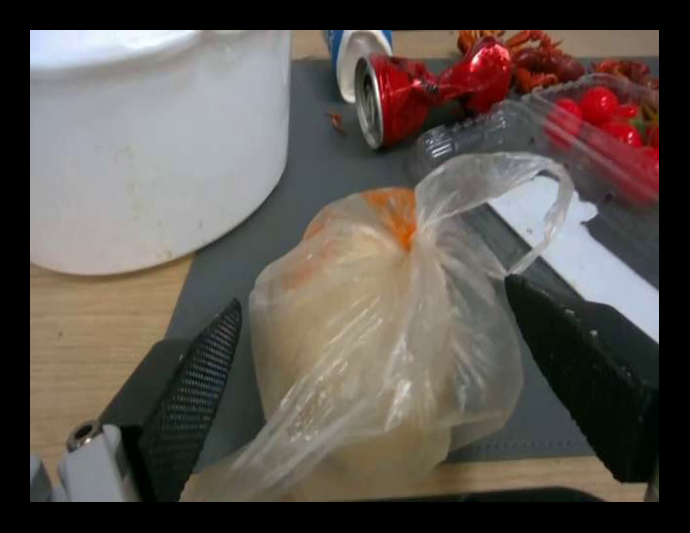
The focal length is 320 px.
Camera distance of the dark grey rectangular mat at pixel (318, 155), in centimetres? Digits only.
26.9
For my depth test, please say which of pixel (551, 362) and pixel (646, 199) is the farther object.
pixel (646, 199)
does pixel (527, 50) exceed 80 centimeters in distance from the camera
No.
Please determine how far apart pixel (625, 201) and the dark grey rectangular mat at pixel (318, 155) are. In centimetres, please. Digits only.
21.6
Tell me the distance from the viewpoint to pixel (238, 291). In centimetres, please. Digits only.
18.1
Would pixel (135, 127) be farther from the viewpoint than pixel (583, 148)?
No.
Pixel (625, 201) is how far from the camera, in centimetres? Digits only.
20.1
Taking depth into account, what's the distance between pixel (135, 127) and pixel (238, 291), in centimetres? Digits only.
7.7
